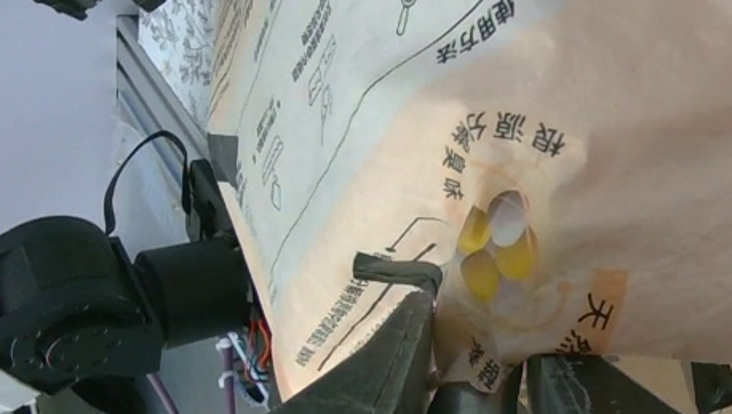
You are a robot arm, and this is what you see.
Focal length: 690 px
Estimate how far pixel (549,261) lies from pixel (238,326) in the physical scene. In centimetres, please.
36.7
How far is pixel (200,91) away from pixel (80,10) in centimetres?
22.9
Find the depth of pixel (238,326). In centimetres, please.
45.9
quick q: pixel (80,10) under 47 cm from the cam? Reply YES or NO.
YES
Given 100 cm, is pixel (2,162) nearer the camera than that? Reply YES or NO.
YES
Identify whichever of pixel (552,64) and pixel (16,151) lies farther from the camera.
pixel (16,151)
